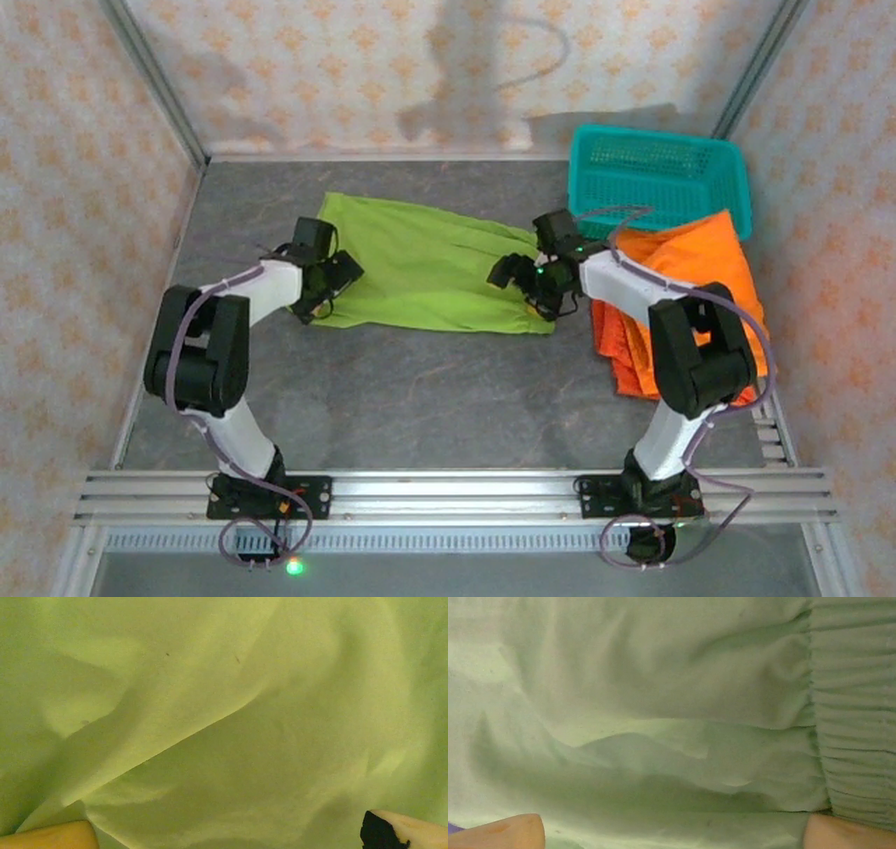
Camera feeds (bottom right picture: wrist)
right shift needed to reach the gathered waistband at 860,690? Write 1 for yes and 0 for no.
1
